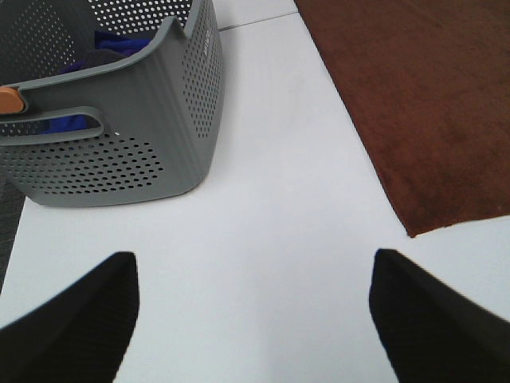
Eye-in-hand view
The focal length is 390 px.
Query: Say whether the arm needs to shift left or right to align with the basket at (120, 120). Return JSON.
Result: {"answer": "left"}
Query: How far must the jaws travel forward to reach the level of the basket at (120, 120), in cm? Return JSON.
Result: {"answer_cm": 26.4}
